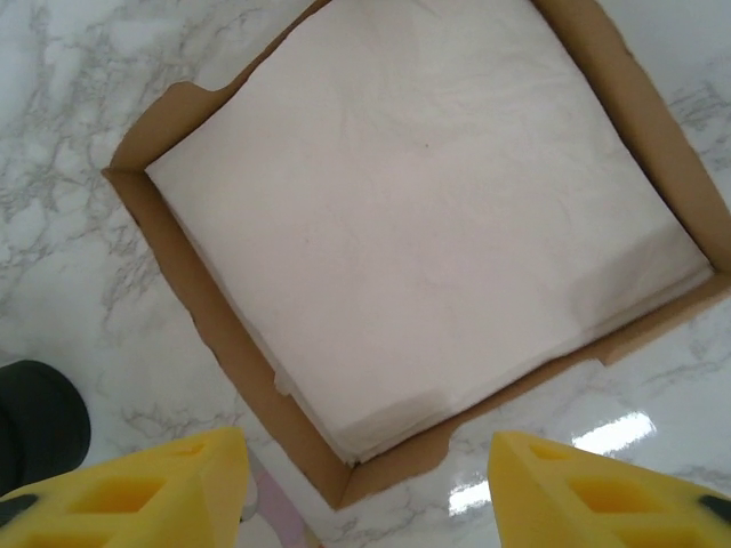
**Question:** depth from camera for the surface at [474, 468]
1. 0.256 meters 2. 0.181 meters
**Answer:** 1

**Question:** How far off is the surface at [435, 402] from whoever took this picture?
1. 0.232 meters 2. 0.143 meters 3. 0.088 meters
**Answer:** 1

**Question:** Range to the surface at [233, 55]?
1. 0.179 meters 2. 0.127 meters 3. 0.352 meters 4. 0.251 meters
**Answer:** 4

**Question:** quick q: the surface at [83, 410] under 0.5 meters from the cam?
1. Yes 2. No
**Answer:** 1

